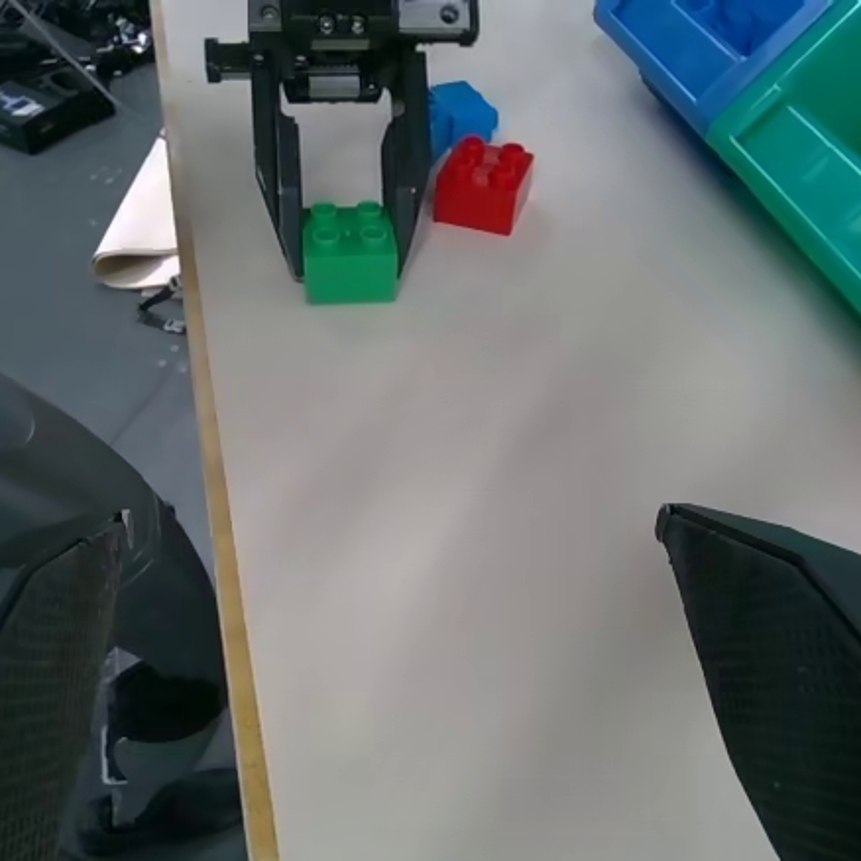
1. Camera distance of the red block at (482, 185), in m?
Around 0.287 m.
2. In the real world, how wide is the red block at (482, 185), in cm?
Approximately 3.4 cm.
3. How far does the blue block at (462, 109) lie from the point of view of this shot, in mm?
It's roughly 331 mm from the lens.
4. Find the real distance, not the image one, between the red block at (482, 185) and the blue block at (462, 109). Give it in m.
It comes to 0.066 m.
